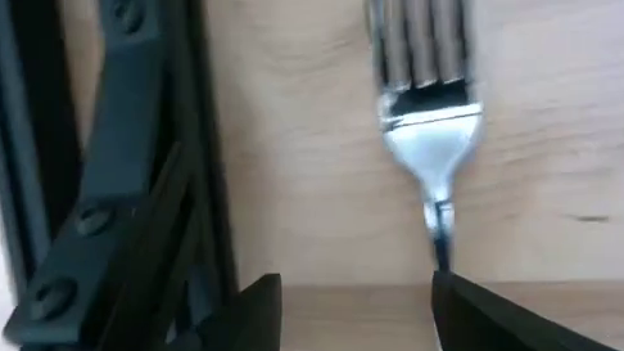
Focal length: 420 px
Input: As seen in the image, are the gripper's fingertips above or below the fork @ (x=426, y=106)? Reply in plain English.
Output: In the image, the gripper's fingertips are below the fork @ (x=426, y=106).
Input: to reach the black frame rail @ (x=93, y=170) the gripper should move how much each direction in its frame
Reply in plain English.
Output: Should be 56 mm to the left, 34 mm up and 12 mm back.
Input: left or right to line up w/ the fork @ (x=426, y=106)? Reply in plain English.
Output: From what I can see, right.
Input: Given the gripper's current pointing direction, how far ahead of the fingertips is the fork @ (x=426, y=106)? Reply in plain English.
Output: 11 mm along the approach axis.
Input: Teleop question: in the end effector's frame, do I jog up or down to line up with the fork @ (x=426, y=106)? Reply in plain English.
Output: For pointing at the fork @ (x=426, y=106), the required vertical shift in the gripper frame is up.
